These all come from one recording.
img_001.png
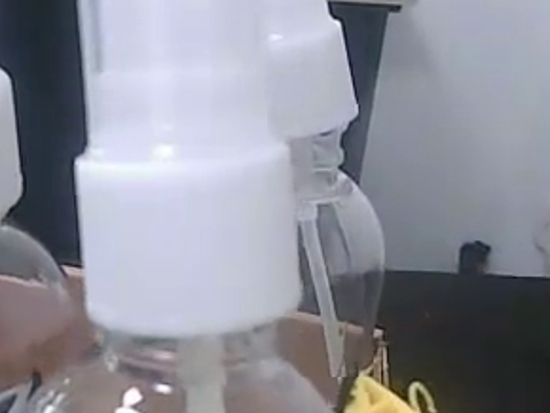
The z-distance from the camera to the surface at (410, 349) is thirty centimetres.
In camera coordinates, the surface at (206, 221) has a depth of nine centimetres.
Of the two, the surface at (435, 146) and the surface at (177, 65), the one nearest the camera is the surface at (177, 65).
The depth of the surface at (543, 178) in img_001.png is one hundred forty-five centimetres.
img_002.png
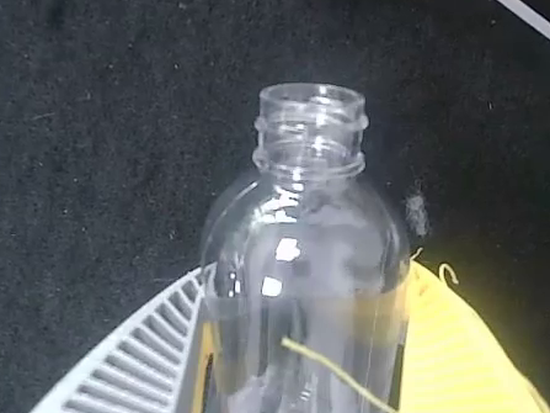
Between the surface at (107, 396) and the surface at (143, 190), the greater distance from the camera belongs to the surface at (143, 190).
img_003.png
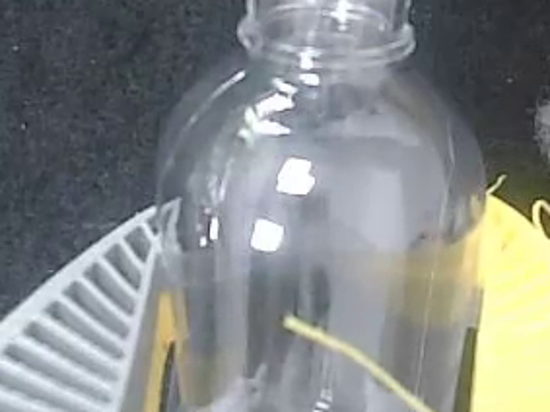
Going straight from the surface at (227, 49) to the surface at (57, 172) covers four centimetres.
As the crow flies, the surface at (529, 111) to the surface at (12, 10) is ten centimetres.
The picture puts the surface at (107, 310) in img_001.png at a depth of nine centimetres.
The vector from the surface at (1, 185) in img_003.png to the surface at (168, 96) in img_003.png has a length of four centimetres.
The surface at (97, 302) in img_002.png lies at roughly eighteen centimetres from the camera.
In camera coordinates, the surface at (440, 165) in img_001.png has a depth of one hundred fifty-nine centimetres.
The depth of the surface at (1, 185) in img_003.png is eighteen centimetres.
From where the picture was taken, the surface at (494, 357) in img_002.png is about ten centimetres away.
